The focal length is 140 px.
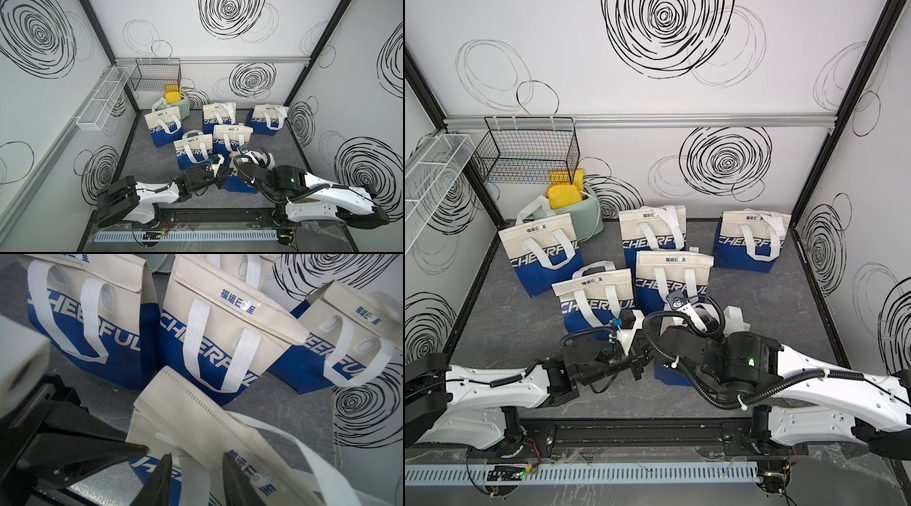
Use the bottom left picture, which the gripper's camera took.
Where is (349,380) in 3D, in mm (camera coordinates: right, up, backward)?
(317, -2, -292)

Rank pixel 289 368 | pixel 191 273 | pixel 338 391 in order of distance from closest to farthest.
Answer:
pixel 191 273 < pixel 289 368 < pixel 338 391

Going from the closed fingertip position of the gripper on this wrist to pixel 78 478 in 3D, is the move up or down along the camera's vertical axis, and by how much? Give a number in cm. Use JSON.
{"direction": "down", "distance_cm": 3.2}

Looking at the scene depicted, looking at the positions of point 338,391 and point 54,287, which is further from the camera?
point 338,391

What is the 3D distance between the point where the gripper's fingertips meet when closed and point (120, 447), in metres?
0.07

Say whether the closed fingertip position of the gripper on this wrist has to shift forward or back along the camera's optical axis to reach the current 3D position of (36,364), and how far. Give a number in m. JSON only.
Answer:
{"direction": "back", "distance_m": 0.028}

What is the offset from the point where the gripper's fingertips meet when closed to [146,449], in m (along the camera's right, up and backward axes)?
(-0.049, -0.011, -0.038)

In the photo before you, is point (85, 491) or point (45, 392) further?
point (85, 491)

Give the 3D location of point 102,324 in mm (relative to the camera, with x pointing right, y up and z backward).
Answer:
(-147, 79, -217)

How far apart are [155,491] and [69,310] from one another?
0.996 ft

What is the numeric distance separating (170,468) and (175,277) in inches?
8.29

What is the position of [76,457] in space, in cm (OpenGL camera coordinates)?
(-8.7, -5.2, -10.1)

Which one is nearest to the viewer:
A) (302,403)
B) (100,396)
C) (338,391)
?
(100,396)

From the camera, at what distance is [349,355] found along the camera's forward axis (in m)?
0.31

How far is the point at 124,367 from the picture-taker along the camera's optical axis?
0.869ft

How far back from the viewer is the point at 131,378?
0.969ft

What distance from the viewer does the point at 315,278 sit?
0.48 m

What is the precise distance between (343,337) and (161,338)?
1.126 ft

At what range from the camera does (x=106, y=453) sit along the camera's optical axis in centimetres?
11.4

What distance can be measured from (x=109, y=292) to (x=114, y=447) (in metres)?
0.18

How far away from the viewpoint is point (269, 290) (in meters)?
0.55

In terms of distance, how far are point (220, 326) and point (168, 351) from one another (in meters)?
0.12

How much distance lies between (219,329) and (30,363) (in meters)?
0.21

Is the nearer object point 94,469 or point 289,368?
point 94,469

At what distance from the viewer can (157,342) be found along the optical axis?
12.05 inches

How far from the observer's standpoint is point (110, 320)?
20.8 cm

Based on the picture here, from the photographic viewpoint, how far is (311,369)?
36.9cm
